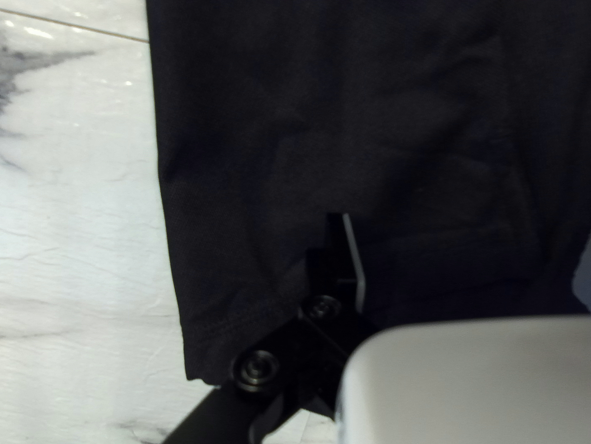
Measured in 3D, the distance from the spot at pixel (454, 271) to the spot at pixel (65, 74) is 6.3 in.
The spot at pixel (238, 113) sits deeper in the scene than the spot at pixel (516, 365), by 3.0 in.
The spot at pixel (454, 271) is at a depth of 6.9 in.
Compared with the spot at pixel (65, 74), the spot at pixel (436, 227) is farther from the lens by 1.0 in.
